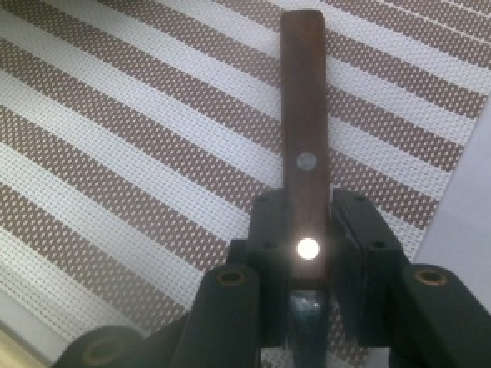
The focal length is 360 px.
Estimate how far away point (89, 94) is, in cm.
13.0
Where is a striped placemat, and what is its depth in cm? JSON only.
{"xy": [104, 102], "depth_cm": 12.9}
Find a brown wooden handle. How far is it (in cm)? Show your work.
Pixel: (303, 112)
Edge pixels: (284, 149), (327, 148)
Size in pixels = √((327 - 284)² + (149 - 148)²) = 43 px
Actual size ≈ 1.1 cm
Distance from the camera = focal length · actual size / size in pixels = 360 · 1.1 / 43 = 9.2 cm
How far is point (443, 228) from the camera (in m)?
0.110
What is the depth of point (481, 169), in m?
0.116
